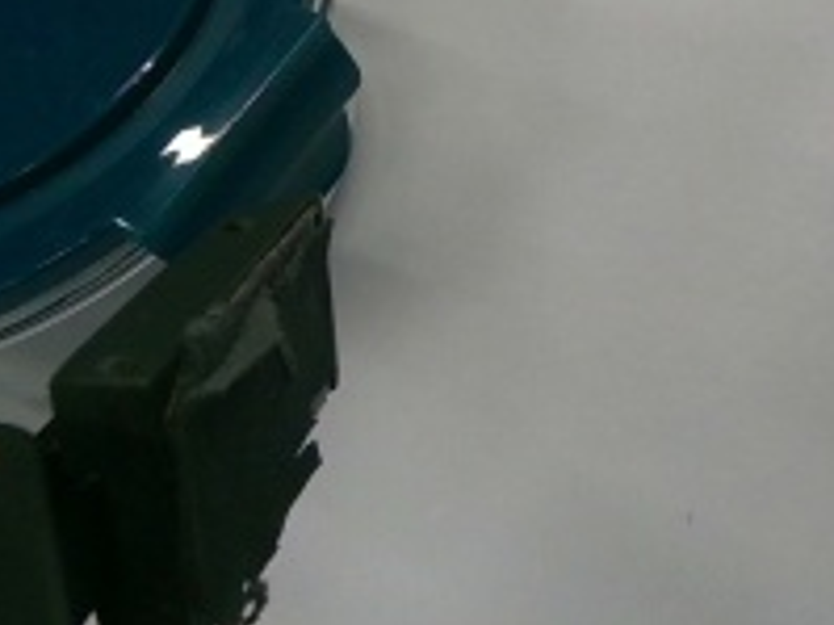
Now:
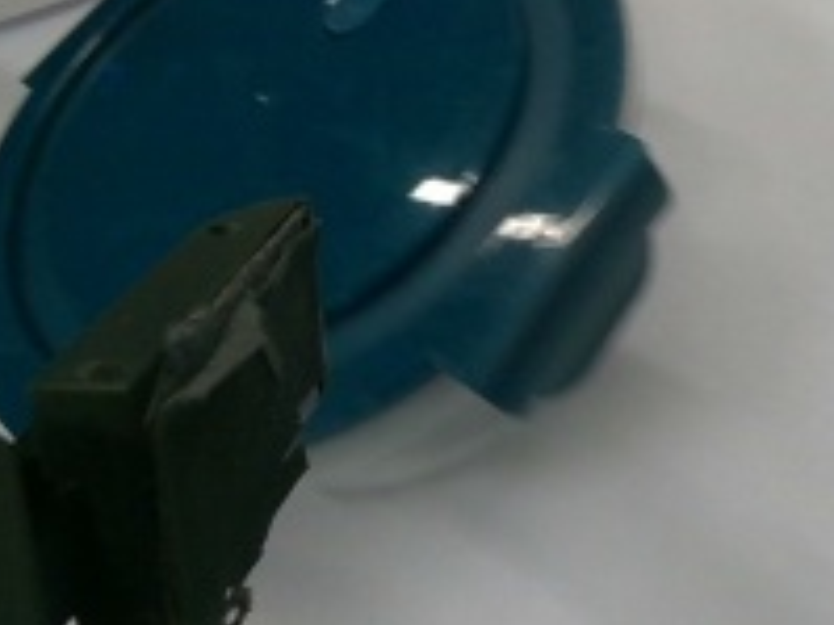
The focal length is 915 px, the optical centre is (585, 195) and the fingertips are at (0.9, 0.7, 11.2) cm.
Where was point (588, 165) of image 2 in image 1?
[273, 42]
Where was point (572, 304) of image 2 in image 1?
[263, 169]
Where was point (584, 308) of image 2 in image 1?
[277, 176]
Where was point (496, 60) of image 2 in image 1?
out of view
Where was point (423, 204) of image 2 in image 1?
[107, 83]
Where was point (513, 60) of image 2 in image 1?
out of view
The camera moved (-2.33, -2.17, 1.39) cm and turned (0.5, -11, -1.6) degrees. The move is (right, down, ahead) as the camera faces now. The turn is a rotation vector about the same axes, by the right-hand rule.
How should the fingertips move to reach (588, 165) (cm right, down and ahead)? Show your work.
Match in image 1: (273, 42)
Lens distortion: small
Corrected for the turn = (273, 42) rotated by (-0.5, 11, 1.6) degrees = (463, 51)
Disparity in x = 463 - 588 = -125 px
Pixels from centre = 463 - 585 = -122 px
Depth = (focal length * move right - pixels from centre * move ahead) / disparity = (915 * (-2.33) - (-122) * 1.39) / (-125) = (-2131.95 - (-169.58)) / (-125) = -1962.37 / (-125) = 15.7 cm
Right of the camera = (x - centre x) * depth / focal length = (588 - 585) * 15.7 / 915 = 0.1 cm
Down from the camera = (y - centre y) * depth / focal length = (165 - 195) * 15.7 / 915 = -0.5 cm
Offset = (right, down, depth) - fingertips = (0.1, -0.5, 15.7) - (0.9, 0.7, 11.2) = (-0.8, -1.2, 4.5) cm
Between the fingers? no
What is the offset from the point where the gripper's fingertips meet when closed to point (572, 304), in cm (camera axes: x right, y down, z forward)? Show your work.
Match in image 1: (263, 169)
Lens distortion: small
Corrected for the turn = (263, 169) rotated by (-0.5, 11, 1.6) degrees = (451, 172)
Disparity in y = 172 - 304 = -132 px
Pixels from centre = 172 - 195 = -23 px
Depth = (focal length * move down - pixels from centre * move ahead) / disparity = (915 * (-2.17) - (-23) * 1.39) / (-132) = (-1985.55 - (-31.97)) / (-132) = -1953.58 / (-132) = 14.8 cm
Right of the camera = (x - centre x) * depth / focal length = (572 - 585) * 14.8 / 915 = -0.2 cm
Down from the camera = (y - centre y) * depth / focal length = (304 - 195) * 14.8 / 915 = 1.8 cm
Offset = (right, down, depth) - fingertips = (-0.2, 1.8, 14.8) - (0.9, 0.7, 11.2) = (-1.1, 1.1, 3.6) cm
Between the fingers? no
